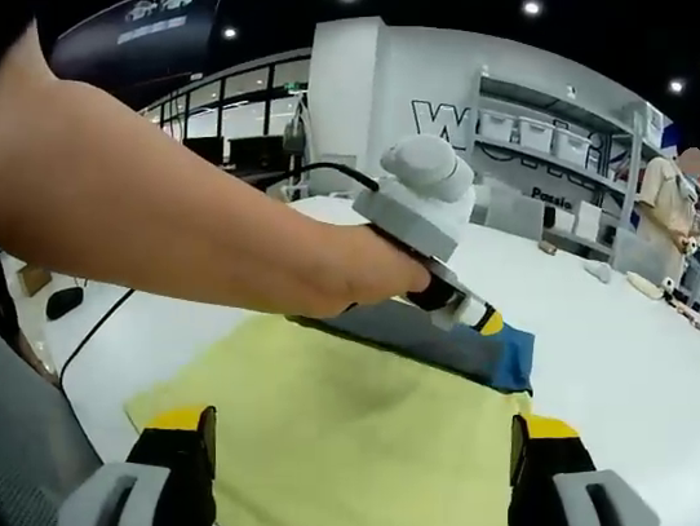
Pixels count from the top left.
What is the depth value of the yellow template at pixel (350, 458), in centimetres? Format: JSON Answer: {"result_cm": 17.6}
what depth is the spot at (561, 325) at
Measure in centimetres. Format: JSON Answer: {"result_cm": 37.6}
what is distance between the yellow template at pixel (350, 458) and the spot at (437, 203)
Measure in centimetres. Format: JSON Answer: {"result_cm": 20.1}
How far from the spot at (541, 191) is the spot at (561, 325), in centimetres? Format: JSON Answer: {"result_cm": 246.5}
I'm trying to tell which is farther from the camera, the spot at (377, 495) or the spot at (225, 116). Format: JSON Answer: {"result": "spot at (225, 116)"}
how far away is the spot at (437, 203) from the camera in this shot
Measure in centimetres. Format: JSON Answer: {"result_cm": 16.9}
